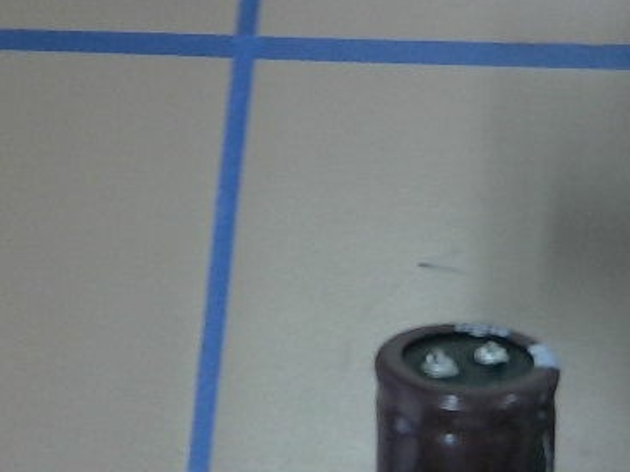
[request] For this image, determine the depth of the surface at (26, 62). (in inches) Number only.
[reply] 14.8
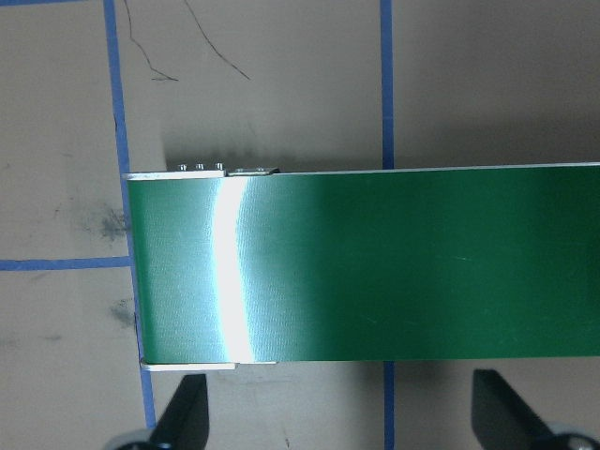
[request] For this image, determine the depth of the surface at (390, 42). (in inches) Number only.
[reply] 14.9
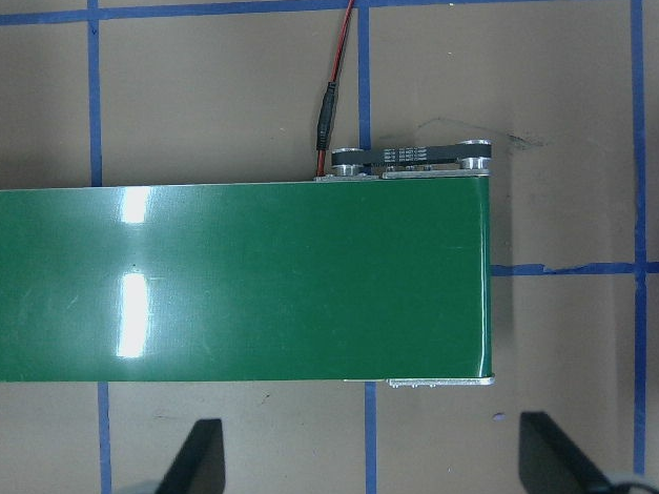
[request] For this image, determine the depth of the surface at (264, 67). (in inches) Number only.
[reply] 16.7
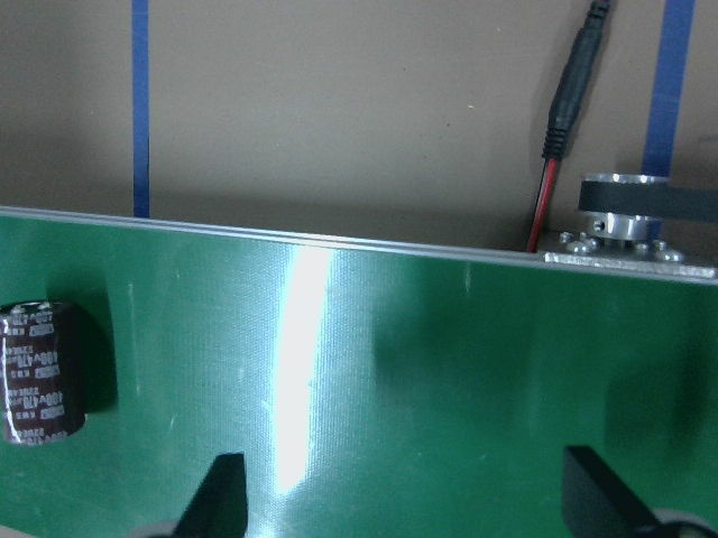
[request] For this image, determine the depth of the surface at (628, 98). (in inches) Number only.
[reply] 7.8
